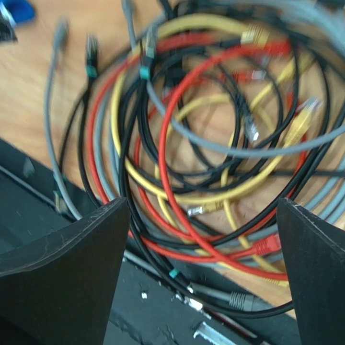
you're the gripper. is the black rail at x=15, y=177 less than 20cm from your fingertips? Answer yes or no.
Answer: no
